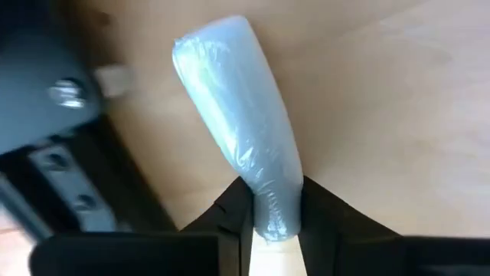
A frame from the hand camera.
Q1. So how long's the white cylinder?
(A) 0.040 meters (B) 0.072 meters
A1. B

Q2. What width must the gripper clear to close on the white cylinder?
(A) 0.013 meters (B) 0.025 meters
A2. B

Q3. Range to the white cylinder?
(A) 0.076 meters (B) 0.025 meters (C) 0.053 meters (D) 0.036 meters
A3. A

